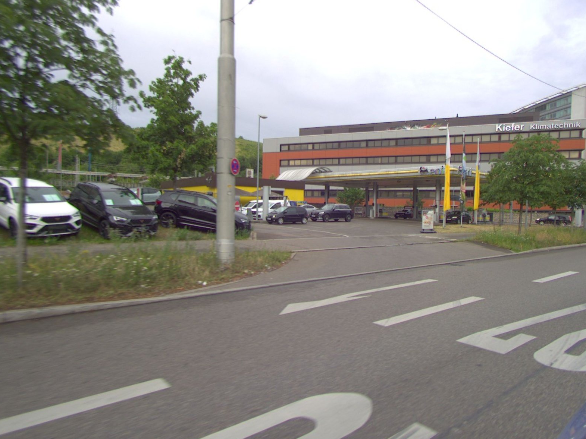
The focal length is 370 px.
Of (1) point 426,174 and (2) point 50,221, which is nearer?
(2) point 50,221

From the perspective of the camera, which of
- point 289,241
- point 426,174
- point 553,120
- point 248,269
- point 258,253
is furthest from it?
point 553,120

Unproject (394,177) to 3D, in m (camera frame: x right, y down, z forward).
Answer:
(12.68, -4.98, 45.68)

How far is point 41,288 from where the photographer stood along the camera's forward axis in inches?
240

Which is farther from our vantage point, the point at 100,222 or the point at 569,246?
the point at 569,246

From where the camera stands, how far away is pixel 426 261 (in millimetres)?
12160

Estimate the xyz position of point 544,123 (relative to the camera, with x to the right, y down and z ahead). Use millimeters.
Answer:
(51222, -18856, 74145)

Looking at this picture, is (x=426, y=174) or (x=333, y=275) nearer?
(x=333, y=275)

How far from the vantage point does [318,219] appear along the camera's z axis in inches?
1355

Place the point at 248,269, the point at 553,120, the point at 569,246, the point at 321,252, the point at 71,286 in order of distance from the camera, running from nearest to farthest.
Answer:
the point at 71,286, the point at 248,269, the point at 321,252, the point at 569,246, the point at 553,120

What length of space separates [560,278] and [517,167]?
12019mm

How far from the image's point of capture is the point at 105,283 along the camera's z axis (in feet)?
22.1

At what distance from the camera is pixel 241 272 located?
8680 mm

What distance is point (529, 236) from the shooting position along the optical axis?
1918cm

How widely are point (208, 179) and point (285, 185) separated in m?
9.40

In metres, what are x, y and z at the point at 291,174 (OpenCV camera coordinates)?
(-0.15, -5.78, 50.05)

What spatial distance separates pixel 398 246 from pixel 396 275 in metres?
6.24

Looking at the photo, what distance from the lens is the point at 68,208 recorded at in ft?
40.5

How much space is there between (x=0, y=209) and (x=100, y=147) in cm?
711

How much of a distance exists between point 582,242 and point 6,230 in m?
27.9

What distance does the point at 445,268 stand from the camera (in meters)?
10.9

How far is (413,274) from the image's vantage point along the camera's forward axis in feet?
32.0

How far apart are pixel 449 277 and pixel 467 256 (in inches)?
204
